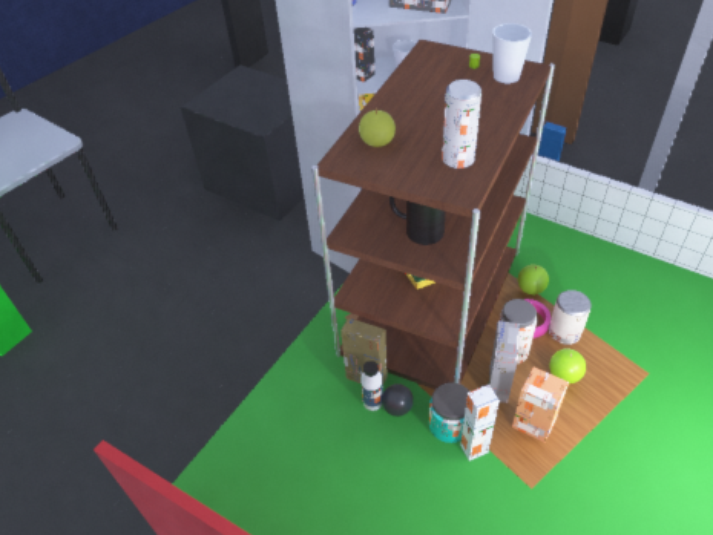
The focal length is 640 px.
depth offset the spot at pixel x=592, y=292 relative to the box at pixel x=538, y=403: 1 ft.
the can at pixel x=569, y=316 depth: 4 ft.
3D dist the spot at pixel x=592, y=292 to the spot at pixel x=394, y=290: 2 ft.
which nearer the spot at pixel x=477, y=242 or the spot at pixel x=482, y=331: The spot at pixel x=477, y=242.
the spot at pixel x=394, y=290 depth value: 4 ft.
the spot at pixel x=431, y=414 z-depth: 4 ft.
